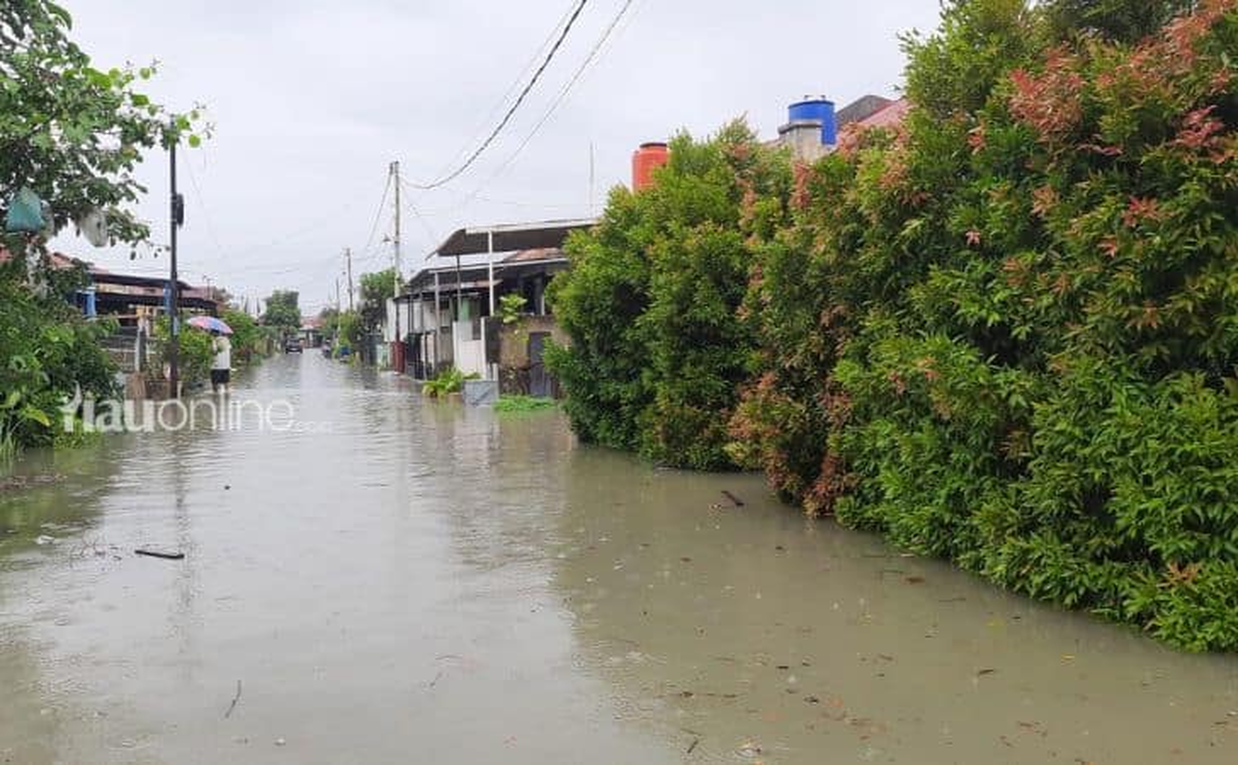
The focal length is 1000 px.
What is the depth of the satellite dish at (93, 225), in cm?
866.4
